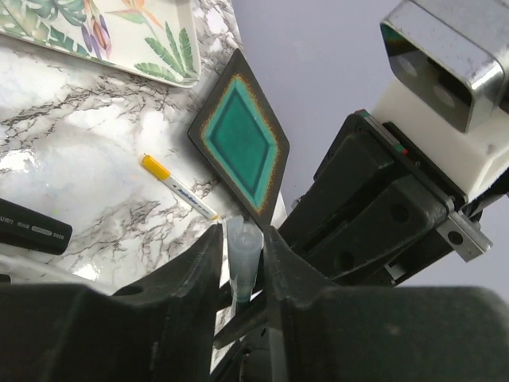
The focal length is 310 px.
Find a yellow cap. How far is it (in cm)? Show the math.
Location: (153, 166)
Edges: (143, 158), (167, 178)
Apparent span = sqrt((167 - 143)^2 + (178 - 158)^2) = 31 px
Real span: about 3.2 cm
Distance = focal length * real span / apparent span = 310 * 3.2 / 31 = 32.0 cm
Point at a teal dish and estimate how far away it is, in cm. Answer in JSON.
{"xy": [235, 130], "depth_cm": 46.2}
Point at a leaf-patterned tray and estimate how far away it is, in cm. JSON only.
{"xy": [141, 37], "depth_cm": 33.4}
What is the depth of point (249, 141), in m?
0.493
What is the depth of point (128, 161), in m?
0.303
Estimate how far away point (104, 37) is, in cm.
29.2
